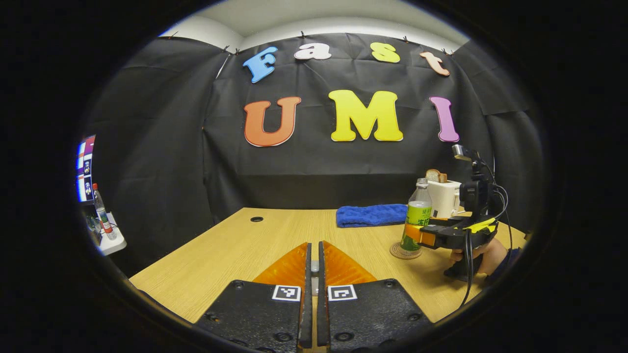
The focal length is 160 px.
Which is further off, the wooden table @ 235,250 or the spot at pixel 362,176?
the spot at pixel 362,176

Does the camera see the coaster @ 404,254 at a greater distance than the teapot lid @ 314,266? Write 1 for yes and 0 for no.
1

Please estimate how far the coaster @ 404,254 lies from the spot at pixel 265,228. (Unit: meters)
0.431 meters

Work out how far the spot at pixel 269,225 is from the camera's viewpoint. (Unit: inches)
20.7 inches

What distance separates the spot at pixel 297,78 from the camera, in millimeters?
693 millimeters

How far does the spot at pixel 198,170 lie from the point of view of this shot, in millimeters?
666 millimeters

